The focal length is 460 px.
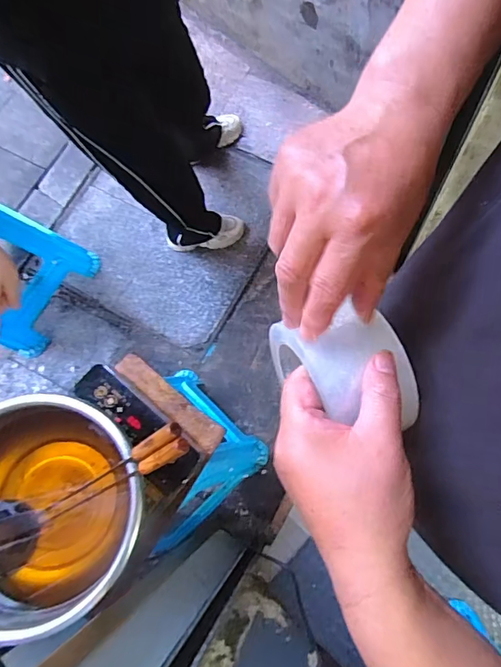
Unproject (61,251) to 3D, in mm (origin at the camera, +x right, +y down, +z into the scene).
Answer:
(-535, -261, 1487)

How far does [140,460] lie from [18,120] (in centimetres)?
155.5

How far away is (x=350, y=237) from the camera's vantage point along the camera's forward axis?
22.7 centimetres

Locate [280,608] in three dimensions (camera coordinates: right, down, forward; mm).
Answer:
(96, 674, 1206)

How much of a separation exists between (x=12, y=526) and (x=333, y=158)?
120.7 centimetres

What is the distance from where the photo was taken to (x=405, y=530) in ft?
0.790

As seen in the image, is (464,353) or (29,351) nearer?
(464,353)

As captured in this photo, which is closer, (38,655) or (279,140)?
(38,655)

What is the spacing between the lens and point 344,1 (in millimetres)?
1062

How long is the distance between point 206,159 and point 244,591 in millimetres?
1287

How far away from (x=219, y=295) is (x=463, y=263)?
1.269 metres

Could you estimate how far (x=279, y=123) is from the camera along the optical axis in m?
1.580

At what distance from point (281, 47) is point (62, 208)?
932mm

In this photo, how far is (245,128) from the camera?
1606mm

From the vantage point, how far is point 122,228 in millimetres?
1645

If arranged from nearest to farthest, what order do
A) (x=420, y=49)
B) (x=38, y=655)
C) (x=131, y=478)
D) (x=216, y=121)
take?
(x=420, y=49)
(x=131, y=478)
(x=38, y=655)
(x=216, y=121)

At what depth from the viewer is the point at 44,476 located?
0.945 m

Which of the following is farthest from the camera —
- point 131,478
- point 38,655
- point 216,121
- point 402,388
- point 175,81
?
point 216,121

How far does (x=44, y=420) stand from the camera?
0.903 metres

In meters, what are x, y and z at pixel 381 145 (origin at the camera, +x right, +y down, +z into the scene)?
(0.072, -0.102, 0.228)

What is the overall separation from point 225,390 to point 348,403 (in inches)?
46.94

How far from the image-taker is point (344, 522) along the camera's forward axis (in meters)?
0.241

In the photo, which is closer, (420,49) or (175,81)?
(420,49)
